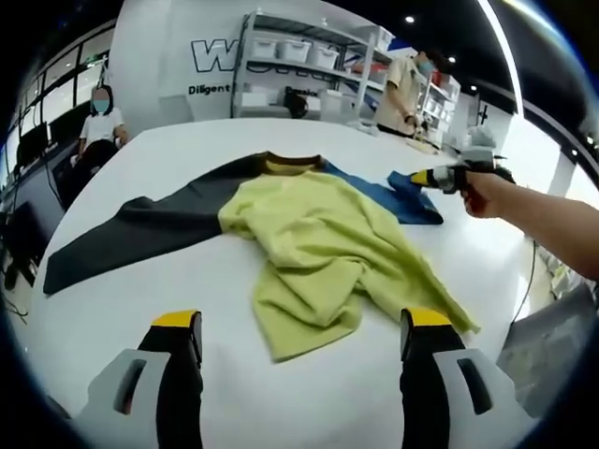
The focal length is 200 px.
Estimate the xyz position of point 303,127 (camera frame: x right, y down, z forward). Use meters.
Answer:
(-0.003, -0.432, 0.814)

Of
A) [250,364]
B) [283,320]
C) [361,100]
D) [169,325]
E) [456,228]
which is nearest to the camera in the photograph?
[169,325]

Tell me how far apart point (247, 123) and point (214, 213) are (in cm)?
67.9

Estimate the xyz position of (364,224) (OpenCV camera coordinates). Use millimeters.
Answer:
(83, 1, 266)

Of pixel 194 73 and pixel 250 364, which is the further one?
pixel 194 73

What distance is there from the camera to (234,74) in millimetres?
1805

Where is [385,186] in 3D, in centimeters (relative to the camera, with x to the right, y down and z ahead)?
(18.3, -8.6, 42.0)

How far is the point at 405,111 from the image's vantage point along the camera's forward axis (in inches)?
45.73

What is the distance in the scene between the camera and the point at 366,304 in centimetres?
18.1

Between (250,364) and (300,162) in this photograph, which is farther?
(300,162)

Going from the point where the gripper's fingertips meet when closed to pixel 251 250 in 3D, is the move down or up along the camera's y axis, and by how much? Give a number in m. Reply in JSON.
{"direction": "up", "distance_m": 0.022}

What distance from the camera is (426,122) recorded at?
46.87 inches

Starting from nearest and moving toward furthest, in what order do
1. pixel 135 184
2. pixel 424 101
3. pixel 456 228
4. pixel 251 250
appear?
1. pixel 251 250
2. pixel 135 184
3. pixel 456 228
4. pixel 424 101

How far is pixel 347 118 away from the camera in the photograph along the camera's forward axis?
85.04 inches

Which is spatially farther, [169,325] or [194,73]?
[194,73]

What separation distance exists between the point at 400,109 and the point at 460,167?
1294 millimetres

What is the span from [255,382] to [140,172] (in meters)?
0.451

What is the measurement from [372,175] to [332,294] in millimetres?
373

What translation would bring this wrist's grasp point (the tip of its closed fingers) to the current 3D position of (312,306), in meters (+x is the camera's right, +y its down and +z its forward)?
(0.009, 0.018, 0.033)

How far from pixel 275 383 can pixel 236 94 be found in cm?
213.5

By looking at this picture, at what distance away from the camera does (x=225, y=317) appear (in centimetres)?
14.7

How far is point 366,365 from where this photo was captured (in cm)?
13.0

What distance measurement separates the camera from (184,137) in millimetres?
532

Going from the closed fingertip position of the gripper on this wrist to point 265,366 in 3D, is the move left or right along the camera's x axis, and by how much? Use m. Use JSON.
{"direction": "left", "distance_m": 0.027}

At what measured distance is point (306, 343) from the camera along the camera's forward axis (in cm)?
14.0

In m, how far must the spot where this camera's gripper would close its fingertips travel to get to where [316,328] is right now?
0.049

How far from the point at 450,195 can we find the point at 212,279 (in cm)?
64.4
